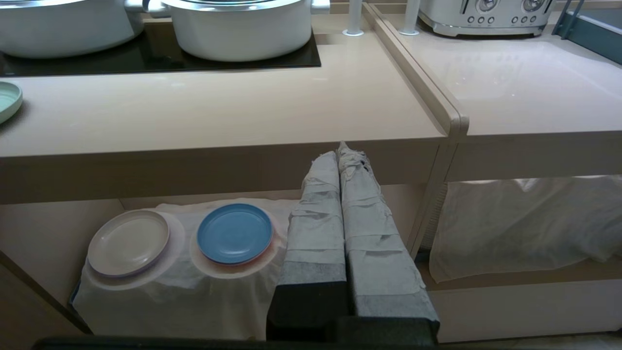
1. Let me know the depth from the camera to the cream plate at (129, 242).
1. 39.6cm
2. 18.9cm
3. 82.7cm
3. 82.7cm
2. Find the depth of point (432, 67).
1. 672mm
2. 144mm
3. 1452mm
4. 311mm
1. 672mm
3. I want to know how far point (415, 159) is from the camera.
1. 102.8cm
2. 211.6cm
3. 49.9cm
3. 49.9cm
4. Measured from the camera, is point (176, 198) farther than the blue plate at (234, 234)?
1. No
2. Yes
2. Yes
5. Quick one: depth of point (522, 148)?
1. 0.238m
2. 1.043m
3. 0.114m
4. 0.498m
4. 0.498m
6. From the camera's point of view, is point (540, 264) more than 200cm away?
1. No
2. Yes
1. No
